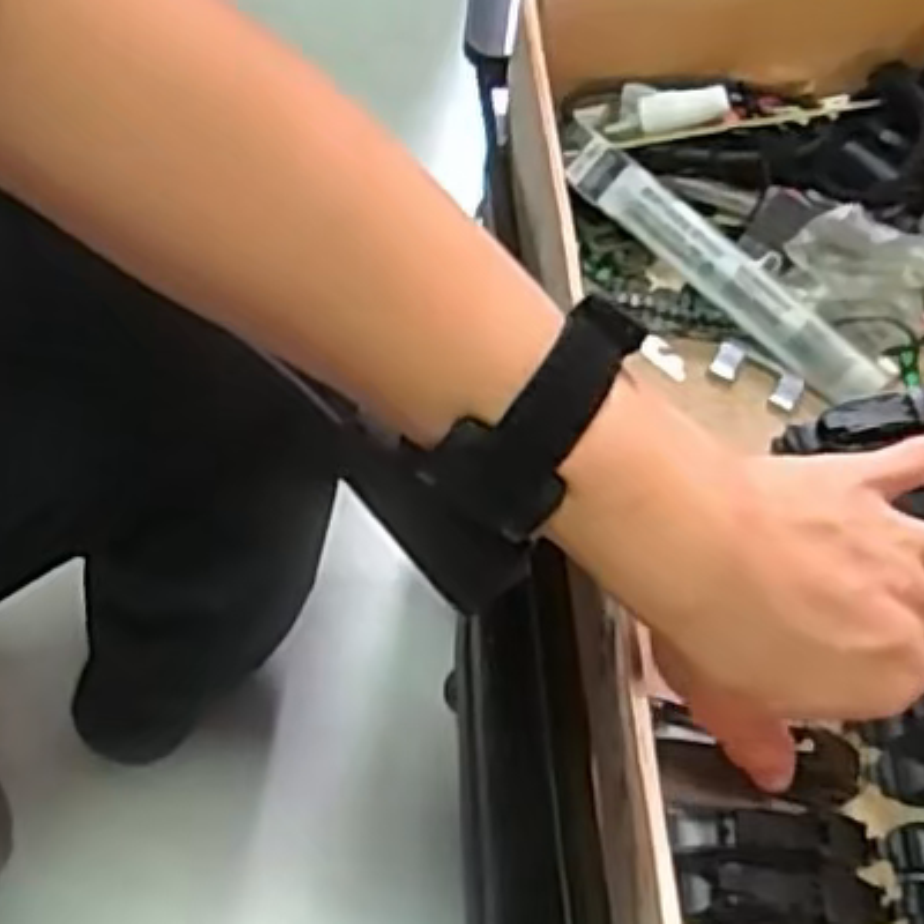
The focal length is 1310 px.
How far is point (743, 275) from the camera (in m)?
0.553
